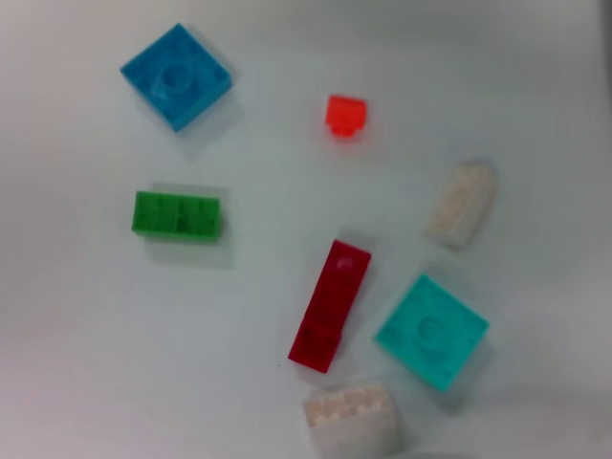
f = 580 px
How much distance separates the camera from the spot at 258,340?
about 224 mm
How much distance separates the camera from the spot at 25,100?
about 245 mm
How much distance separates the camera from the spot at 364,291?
about 231 mm
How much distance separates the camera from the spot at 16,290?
about 225 mm
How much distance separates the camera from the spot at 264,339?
about 225 mm
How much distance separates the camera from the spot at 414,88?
about 253 mm
